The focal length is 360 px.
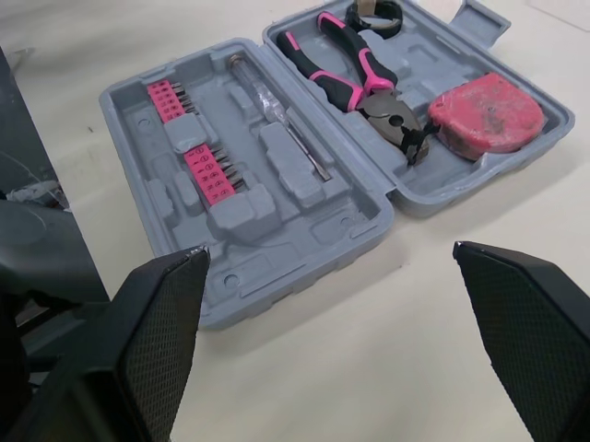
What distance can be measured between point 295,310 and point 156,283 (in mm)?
120

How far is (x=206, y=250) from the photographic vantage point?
0.101 meters

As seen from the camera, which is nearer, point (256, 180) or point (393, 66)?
point (256, 180)

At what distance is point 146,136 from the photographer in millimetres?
246

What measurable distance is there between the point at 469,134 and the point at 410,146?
3.7 cm

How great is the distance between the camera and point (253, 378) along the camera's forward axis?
16.9 cm

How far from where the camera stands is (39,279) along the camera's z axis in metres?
0.311

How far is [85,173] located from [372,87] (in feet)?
0.664

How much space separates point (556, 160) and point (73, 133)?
0.329 meters

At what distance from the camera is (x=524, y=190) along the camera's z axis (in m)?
0.210

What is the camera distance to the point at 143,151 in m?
0.239

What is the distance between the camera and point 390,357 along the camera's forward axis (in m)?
0.170

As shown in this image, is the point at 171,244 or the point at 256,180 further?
the point at 256,180

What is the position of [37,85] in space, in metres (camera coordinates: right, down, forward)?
(-0.219, -0.118, 0.307)

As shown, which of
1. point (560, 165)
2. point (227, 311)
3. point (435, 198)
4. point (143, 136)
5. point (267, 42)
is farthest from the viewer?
point (267, 42)

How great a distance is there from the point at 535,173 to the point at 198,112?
21.8 centimetres

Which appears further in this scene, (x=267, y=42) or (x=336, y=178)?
(x=267, y=42)

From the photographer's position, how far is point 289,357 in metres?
0.173

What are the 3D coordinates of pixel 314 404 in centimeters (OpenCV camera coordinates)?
(0.8, 8.1, 16.2)

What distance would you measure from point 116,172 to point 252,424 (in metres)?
0.181

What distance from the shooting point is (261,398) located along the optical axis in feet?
0.539

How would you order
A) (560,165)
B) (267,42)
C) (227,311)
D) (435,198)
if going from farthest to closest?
(267,42) > (560,165) > (435,198) > (227,311)

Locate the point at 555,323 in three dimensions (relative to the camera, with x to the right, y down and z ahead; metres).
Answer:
(0.045, 0.017, 0.063)
